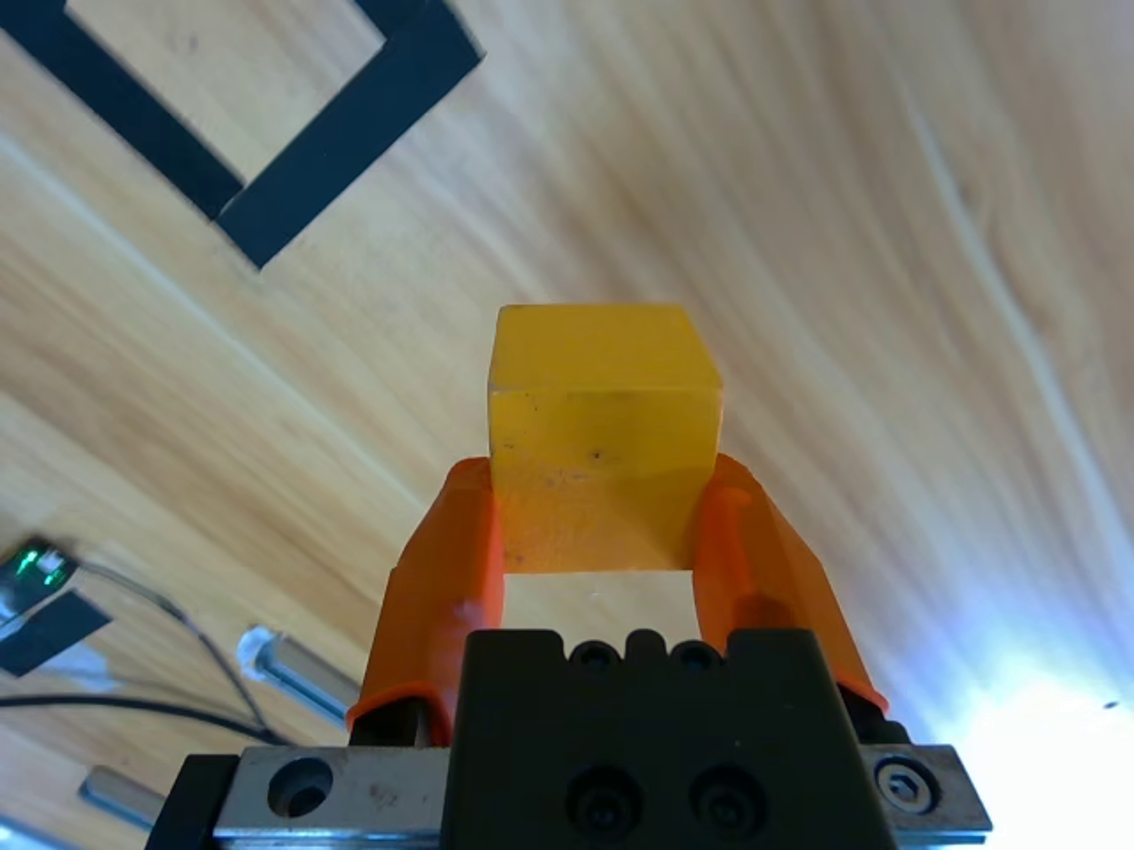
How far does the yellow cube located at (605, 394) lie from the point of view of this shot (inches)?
4.6 in.
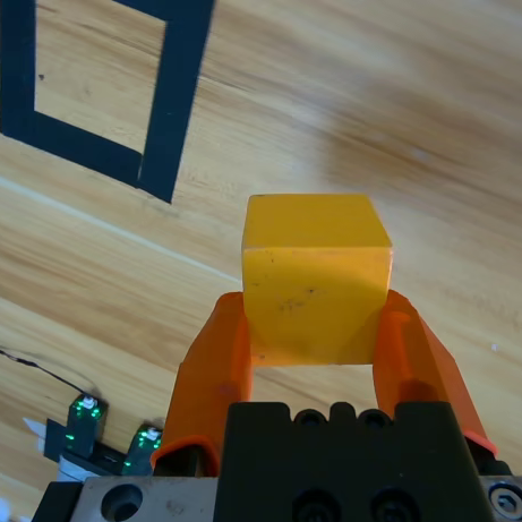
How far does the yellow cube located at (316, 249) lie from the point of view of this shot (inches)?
4.6 in.
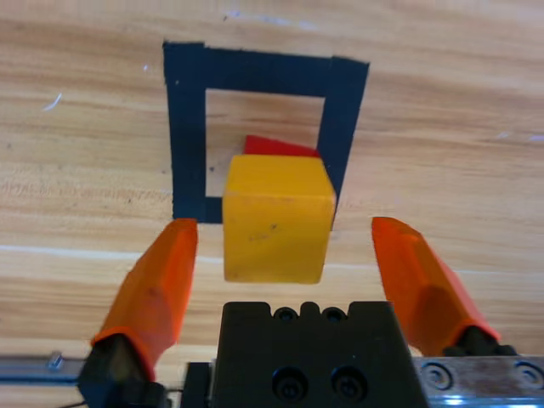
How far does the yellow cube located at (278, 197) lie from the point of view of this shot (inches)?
4.5 in.
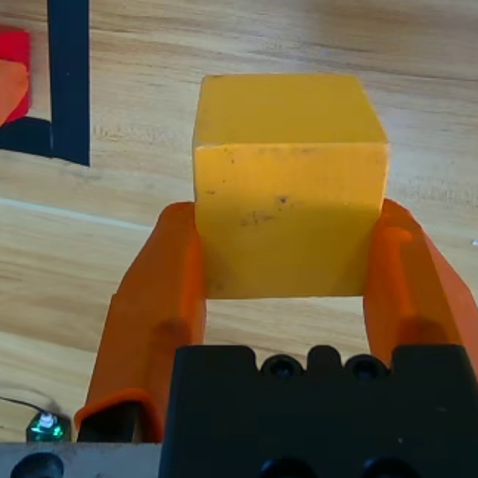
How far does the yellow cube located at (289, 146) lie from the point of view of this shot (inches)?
4.7 in.
